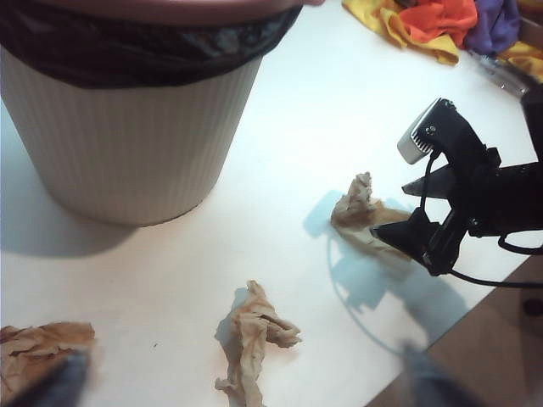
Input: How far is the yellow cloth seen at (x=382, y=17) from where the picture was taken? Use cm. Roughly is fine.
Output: 76
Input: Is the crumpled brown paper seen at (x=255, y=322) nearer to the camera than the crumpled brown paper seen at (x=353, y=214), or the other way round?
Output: crumpled brown paper seen at (x=255, y=322)
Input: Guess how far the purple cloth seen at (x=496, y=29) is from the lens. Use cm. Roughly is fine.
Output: 80
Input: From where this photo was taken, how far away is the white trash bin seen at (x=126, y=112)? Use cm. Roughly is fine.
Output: 24
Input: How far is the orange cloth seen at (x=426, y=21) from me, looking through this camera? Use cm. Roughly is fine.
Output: 76
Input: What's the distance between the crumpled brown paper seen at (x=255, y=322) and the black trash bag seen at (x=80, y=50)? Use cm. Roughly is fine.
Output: 24
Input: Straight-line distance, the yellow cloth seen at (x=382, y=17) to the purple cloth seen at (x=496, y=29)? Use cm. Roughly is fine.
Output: 25
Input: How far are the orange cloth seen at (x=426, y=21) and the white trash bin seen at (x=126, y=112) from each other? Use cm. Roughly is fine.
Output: 71
